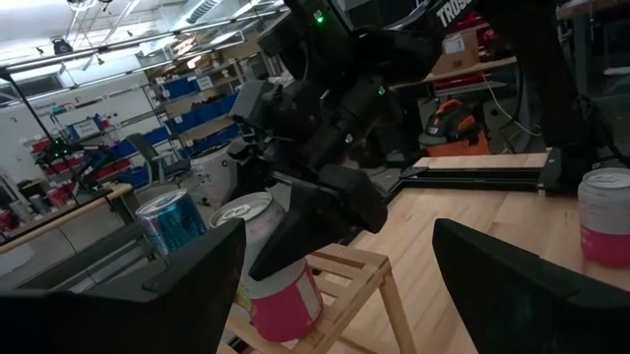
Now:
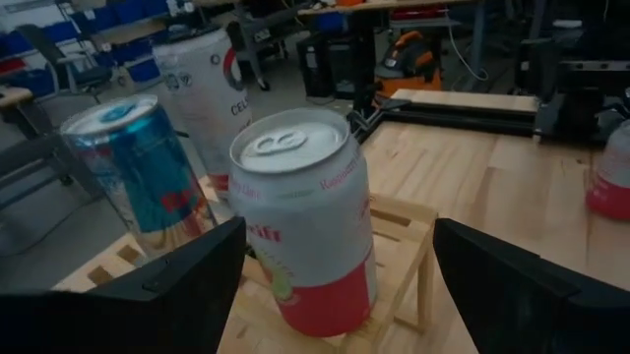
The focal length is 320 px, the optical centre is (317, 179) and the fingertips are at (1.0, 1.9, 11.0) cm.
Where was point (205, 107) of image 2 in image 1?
[219, 194]
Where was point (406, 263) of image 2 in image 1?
[352, 293]
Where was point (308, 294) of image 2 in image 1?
[261, 304]
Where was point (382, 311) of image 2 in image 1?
[328, 327]
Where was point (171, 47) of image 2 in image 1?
[199, 159]
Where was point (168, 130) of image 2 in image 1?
[193, 209]
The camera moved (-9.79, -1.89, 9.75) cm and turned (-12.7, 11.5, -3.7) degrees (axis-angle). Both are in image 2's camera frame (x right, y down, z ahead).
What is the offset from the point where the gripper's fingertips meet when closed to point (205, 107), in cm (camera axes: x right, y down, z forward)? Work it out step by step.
In image 1: (219, 194)
Lens distortion: small
Without the rotation = (219, 194) rotated by (12.7, -11.5, 3.7) degrees = (142, 111)
Parallax in x = 142 − 205 = -63 px
Pixels from centre = 142 − 317 = -175 px
Depth = (focal length × move right − pixels from centre × move ahead) / parallax = (320 × (-9.79) − (-175) × 9.75) / (-63) = (-3132.8 − (-1706.25)) / (-63) = -1426.55 / (-63) = 22.6 cm
Right of the camera = (x − centre x) × depth / focal length = (205 − 317) × 22.6 / 320 = -7.9 cm
Down from the camera = (y − centre y) × depth / focal length = (107 − 179) × 22.6 / 320 = -5.1 cm
Offset = (right, down, depth) − fingertips = (-7.9, -5.1, 22.6) − (1.0, 1.9, 11.0) = (-8.9, -7.0, 11.6) cm
Is that point where the fingertips would close? no
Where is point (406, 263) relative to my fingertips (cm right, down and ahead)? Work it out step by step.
In image 1: (352, 293)
Lens distortion: small
Without the rotation = (352, 293) rotated by (12.7, -11.5, 3.7) degrees = (282, 217)
Parallax in x = 282 − 406 = -124 px
Pixels from centre = 282 − 317 = -35 px
Depth = (focal length × move right − pixels from centre × move ahead) / parallax = (320 × (-9.79) − (-35) × 9.75) / (-124) = (-3132.8 − (-341.25)) / (-124) = -2791.55 / (-124) = 22.5 cm
Right of the camera = (x − centre x) × depth / focal length = (406 − 317) × 22.5 / 320 = 6.3 cm
Down from the camera = (y − centre y) × depth / focal length = (263 − 179) × 22.5 / 320 = 5.9 cm
Offset = (right, down, depth) − fingertips = (6.3, 5.9, 22.5) − (1.0, 1.9, 11.0) = (5.3, 4.0, 11.5) cm
Is that point where the fingertips would close? no
